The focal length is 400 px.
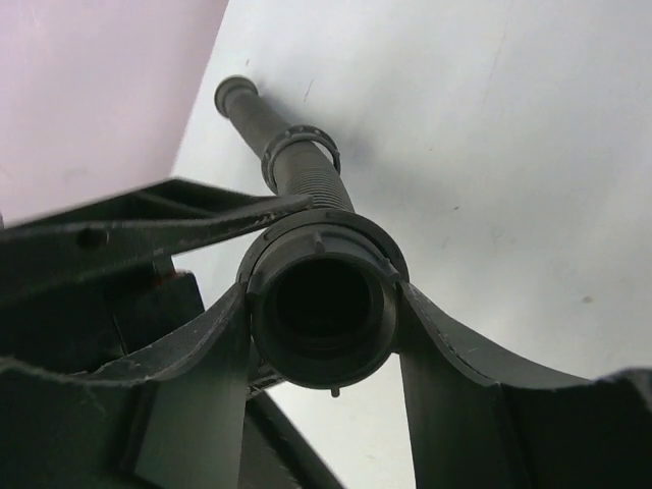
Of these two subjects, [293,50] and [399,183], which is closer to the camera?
[399,183]

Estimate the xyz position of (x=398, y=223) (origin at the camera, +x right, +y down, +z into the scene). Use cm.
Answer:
(6.0, -2.0, 35.0)

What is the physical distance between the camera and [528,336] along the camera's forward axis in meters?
0.27

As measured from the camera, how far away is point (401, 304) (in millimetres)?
135

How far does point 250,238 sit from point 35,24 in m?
0.38

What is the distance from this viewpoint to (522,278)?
27.7 centimetres

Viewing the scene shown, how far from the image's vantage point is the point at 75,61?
0.53 metres

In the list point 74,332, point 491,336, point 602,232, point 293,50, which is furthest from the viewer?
point 293,50

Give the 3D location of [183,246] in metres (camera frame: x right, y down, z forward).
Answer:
(-0.055, 0.000, 0.149)

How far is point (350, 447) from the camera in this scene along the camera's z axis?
357mm

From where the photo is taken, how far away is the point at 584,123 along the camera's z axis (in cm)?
26.3

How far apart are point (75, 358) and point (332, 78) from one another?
0.36 m

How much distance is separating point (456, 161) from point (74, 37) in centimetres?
52.8

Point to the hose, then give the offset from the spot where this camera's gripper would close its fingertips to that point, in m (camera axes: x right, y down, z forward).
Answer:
[267, 126], offset (-0.059, -0.131, 0.230)

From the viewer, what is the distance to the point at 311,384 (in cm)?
14.2

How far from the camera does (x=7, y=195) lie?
555mm

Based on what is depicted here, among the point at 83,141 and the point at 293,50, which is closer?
the point at 293,50

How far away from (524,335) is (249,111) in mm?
332
